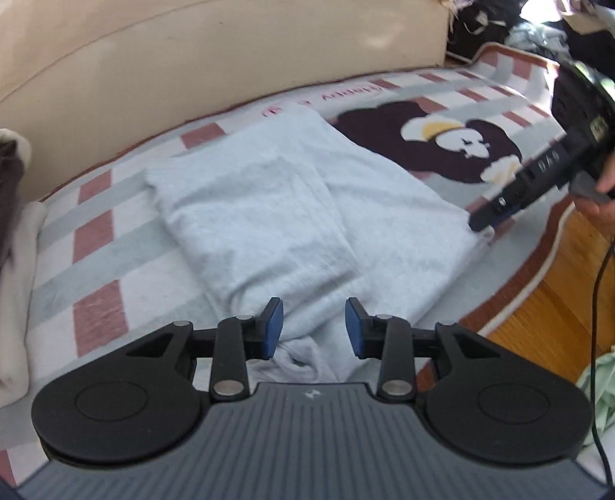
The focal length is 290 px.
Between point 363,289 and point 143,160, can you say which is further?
point 143,160

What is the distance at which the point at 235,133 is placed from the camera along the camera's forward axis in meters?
0.380

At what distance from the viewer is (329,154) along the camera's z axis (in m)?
0.328

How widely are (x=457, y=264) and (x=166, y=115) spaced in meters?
0.524

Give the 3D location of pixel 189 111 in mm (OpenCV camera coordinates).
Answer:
(-235, -261, 461)

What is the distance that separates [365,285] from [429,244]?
0.260 feet

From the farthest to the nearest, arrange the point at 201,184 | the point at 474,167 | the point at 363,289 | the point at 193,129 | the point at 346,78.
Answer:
the point at 346,78, the point at 193,129, the point at 474,167, the point at 201,184, the point at 363,289

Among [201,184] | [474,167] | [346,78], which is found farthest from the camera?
[346,78]

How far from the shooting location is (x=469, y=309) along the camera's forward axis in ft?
0.705

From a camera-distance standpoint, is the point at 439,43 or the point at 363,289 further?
the point at 439,43

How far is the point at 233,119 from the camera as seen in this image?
18.08 inches

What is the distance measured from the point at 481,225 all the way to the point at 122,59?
1.883ft

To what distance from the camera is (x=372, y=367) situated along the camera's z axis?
0.625ft

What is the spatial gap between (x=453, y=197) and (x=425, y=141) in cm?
13.3

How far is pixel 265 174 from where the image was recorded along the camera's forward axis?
28.8 centimetres

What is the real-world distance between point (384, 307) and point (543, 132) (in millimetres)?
636

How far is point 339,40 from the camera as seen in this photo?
1.669ft

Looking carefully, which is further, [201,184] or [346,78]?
[346,78]

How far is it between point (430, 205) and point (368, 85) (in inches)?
17.07

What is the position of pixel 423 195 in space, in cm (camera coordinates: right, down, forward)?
(11.6, -5.7, 28.5)

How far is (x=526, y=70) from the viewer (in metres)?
0.582

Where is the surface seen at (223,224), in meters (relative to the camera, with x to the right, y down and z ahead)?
(-0.081, -0.023, 0.250)

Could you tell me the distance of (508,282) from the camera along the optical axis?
0.230 meters
